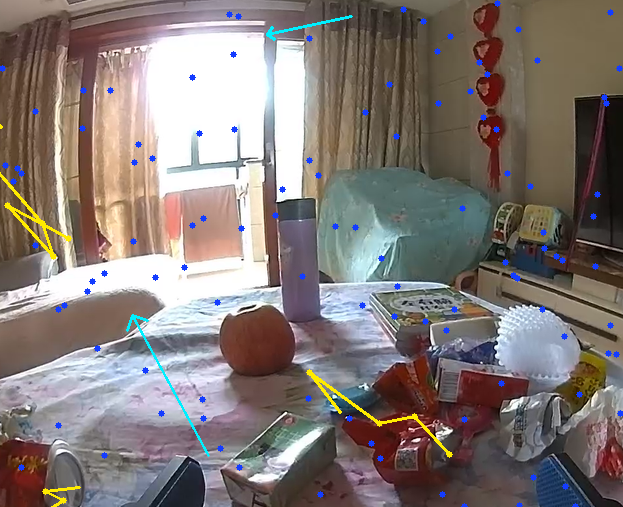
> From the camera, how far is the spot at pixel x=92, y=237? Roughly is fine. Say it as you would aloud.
Eight feet
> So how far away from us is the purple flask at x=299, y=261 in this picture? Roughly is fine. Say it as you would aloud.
Two feet
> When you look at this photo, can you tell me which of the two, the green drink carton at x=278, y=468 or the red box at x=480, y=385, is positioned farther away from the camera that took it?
The red box
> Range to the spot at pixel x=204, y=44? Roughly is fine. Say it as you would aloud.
Nine feet
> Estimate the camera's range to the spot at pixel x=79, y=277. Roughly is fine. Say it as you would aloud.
Six feet
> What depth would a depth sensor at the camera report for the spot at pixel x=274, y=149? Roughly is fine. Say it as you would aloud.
Nine feet
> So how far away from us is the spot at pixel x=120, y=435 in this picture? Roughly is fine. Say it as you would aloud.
One foot
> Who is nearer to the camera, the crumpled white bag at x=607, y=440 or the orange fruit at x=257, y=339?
The crumpled white bag
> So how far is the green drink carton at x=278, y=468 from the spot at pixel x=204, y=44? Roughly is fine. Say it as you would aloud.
Ten feet
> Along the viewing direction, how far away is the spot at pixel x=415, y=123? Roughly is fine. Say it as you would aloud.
Nine feet
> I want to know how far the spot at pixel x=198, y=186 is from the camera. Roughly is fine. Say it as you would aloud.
Eleven feet
